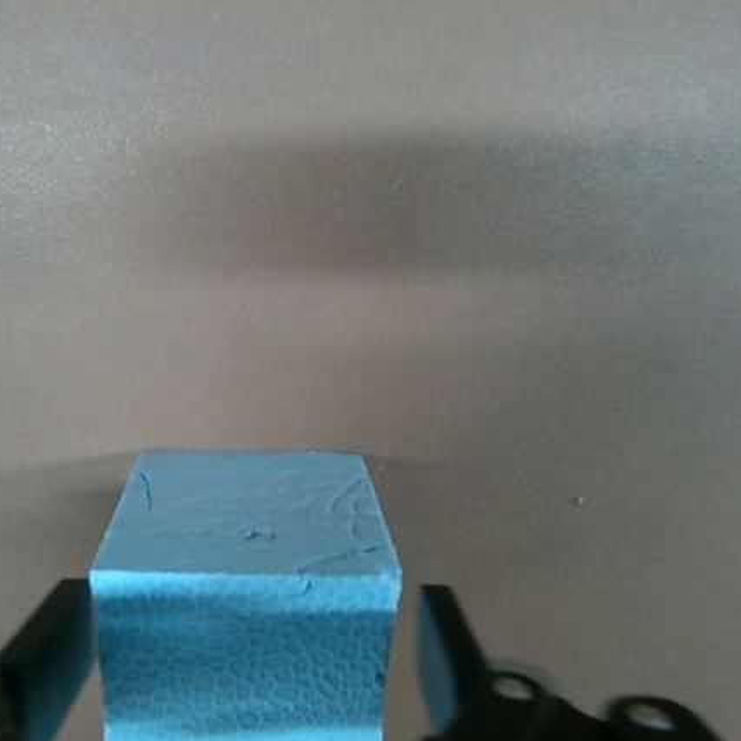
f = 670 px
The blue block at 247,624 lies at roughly 123 millimetres from the camera.
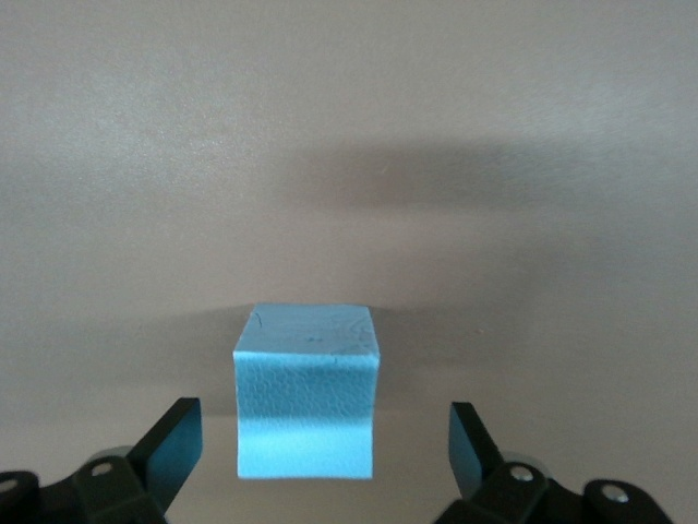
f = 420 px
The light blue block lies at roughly 171 millimetres from the camera.
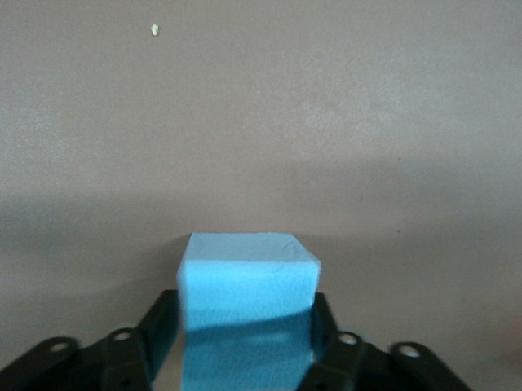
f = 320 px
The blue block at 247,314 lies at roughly 139 millimetres from the camera.
